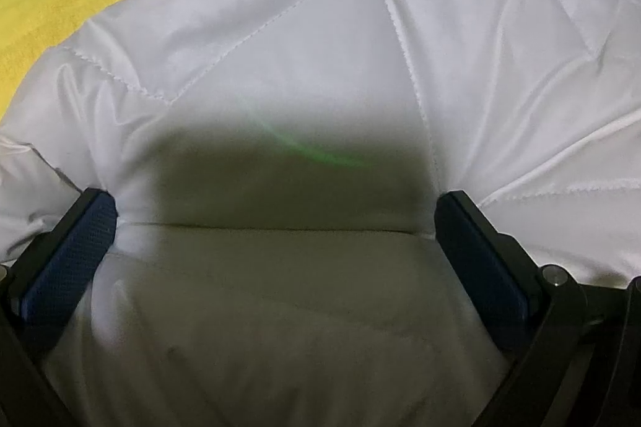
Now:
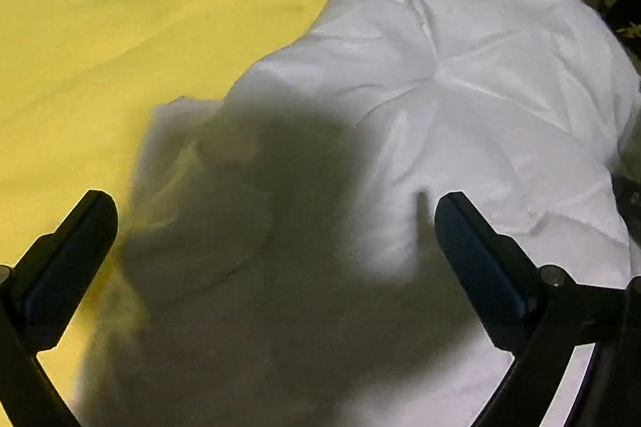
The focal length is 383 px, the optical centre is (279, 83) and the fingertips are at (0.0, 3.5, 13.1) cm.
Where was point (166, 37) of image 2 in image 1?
[69, 17]
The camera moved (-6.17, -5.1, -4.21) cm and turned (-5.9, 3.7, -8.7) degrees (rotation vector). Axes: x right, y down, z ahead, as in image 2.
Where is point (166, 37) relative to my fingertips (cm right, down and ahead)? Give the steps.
In image 1: (69, 17)
Lens distortion: too large to triangulate
Depth ≈ 23.3 cm
Right of the camera ≈ -7.1 cm
Down from the camera ≈ -2.9 cm
Offset = (right, down, depth) - fingertips = (-7.1, -2.9, 23.3) - (0.0, 3.5, 13.1) = (-7.1, -6.4, 10.2) cm
Is that point where the fingertips would close? no
